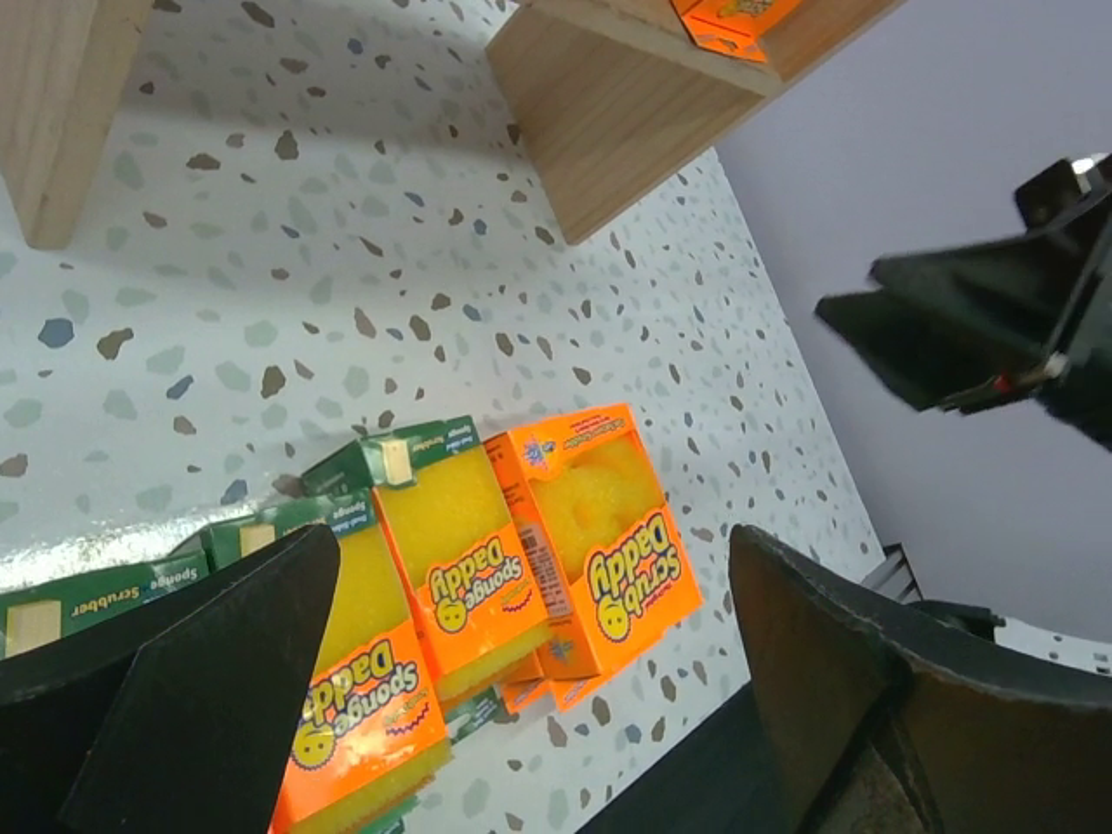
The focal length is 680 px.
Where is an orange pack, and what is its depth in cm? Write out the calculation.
Location: (584, 496)
Endpoints: (566, 416), (628, 660)
Span in pixels = sqrt((628 - 566)^2 + (660 - 416)^2) = 252 px
Real span: about 13.5 cm
Distance from the camera = focal length * real span / span in pixels = 680 * 13.5 / 252 = 36.4 cm
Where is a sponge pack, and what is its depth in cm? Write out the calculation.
Location: (476, 603)
Endpoints: (378, 436), (518, 658)
Span in pixels = sqrt((518 - 378)^2 + (658 - 436)^2) = 262 px
Real span: about 12.7 cm
Distance from the camera = focal length * real span / span in pixels = 680 * 12.7 / 262 = 33.0 cm
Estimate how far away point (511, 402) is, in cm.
47.6
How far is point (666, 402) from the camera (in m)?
0.609
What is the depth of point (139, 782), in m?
0.078
